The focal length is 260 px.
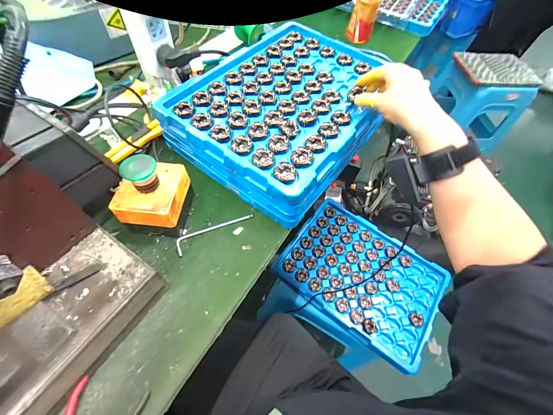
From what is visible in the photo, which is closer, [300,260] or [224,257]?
[224,257]

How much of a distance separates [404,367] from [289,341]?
0.275 meters

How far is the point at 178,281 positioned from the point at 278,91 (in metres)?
0.337

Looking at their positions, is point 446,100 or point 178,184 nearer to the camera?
point 178,184

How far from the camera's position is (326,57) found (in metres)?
0.506

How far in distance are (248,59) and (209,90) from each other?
0.368ft

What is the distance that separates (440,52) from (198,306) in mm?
2214

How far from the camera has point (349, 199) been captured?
0.896 m

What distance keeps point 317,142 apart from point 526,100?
55.99 inches

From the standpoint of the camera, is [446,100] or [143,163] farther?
[446,100]

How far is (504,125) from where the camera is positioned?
1.295 metres

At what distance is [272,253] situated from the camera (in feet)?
1.160

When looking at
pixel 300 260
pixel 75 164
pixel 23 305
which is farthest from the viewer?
pixel 300 260

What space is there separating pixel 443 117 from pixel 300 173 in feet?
0.608

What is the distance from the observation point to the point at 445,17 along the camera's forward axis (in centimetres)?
142.0

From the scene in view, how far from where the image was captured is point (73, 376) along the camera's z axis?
0.253 metres

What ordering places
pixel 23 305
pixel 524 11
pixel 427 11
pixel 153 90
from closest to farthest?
pixel 23 305
pixel 153 90
pixel 427 11
pixel 524 11

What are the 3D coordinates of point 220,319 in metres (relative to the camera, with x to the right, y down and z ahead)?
(-0.067, 0.133, 0.304)

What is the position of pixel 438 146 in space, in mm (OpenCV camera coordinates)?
(195, -73, 308)

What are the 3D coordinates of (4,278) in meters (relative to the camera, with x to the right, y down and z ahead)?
(-0.179, 0.047, 0.168)

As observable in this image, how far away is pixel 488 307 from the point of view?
0.749ft

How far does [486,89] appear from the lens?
3.683 feet

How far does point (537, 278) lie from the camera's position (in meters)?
0.217
